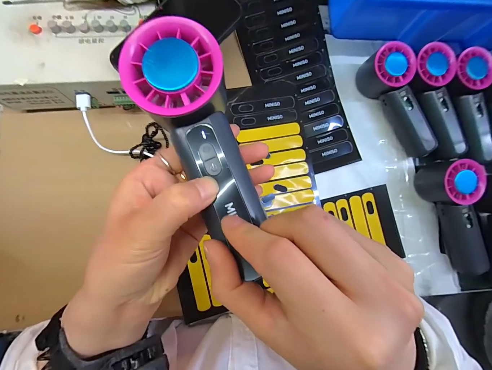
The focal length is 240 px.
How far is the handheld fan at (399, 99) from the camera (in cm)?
32.7
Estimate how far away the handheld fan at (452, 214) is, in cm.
32.0
